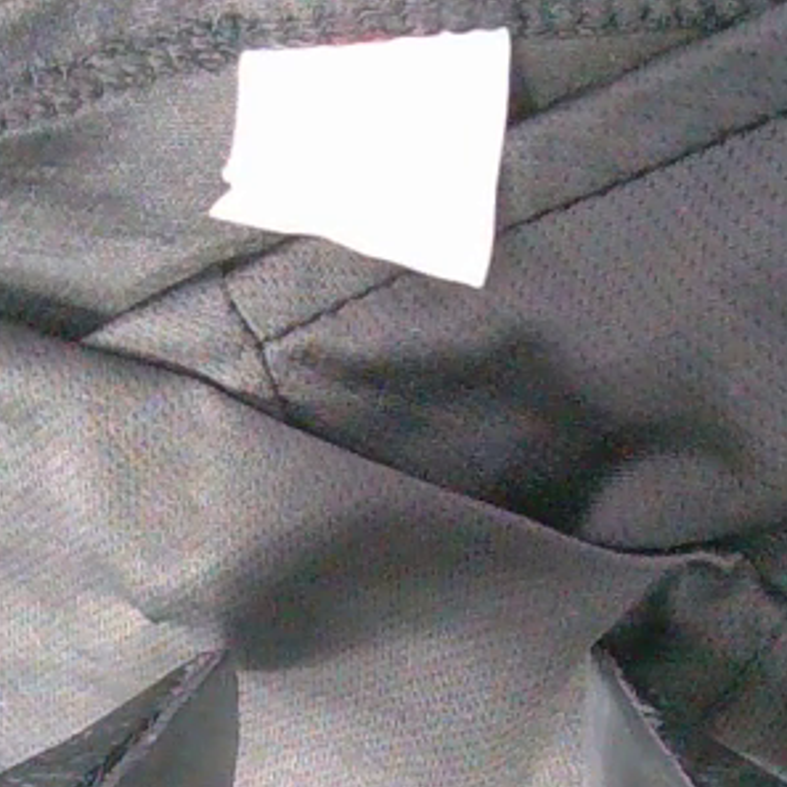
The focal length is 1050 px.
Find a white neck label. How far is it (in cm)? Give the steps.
Location: (372, 152)
Endpoints: (237, 110), (500, 160)
Size in pixels = sqrt((500 - 237)^2 + (160 - 110)^2) = 268 px
True size: about 2.9 cm
Distance = focal length * true size / size in pixels = 1050 * 2.9 / 268 = 11.4 cm
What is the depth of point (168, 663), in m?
0.149
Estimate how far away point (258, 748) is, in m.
0.154
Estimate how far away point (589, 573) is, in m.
0.131
